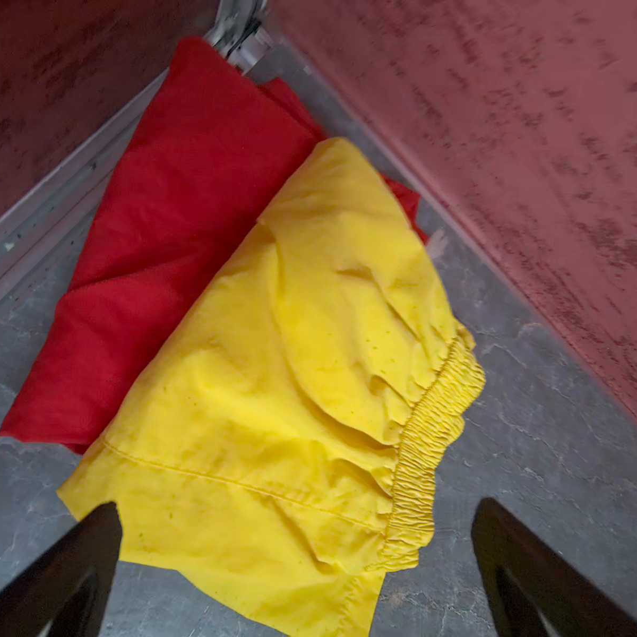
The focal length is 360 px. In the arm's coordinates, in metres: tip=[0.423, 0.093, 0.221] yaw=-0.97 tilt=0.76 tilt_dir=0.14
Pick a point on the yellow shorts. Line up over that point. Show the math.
Yellow shorts: at (266, 454)
Spot straight below the gripper: (203, 448)
Gap right in the picture ≈ 0.042 m
Gap up in the picture ≈ -0.007 m
Picture right, in the arm's axes = (cos(yaw), sin(yaw)) = (cos(-0.97), sin(-0.97)) = (0.565, -0.825)
Picture up, in the arm's axes = (-sin(yaw), cos(yaw)) = (0.825, 0.565)
Move = gap right · picture right + gap up · picture up = 0.042 · (0.565, -0.825) + (-0.007) · (0.825, 0.565) = (0.018, -0.039) m
New position = tip + move = (0.423, 0.093) + (0.018, -0.039) = (0.441, 0.054) m
Distance to move = √(0.018² + (-0.039)²) = 0.043 m
Lined up to begin with (within 0.02 m)? 0.043 ≥ 0.02, so no
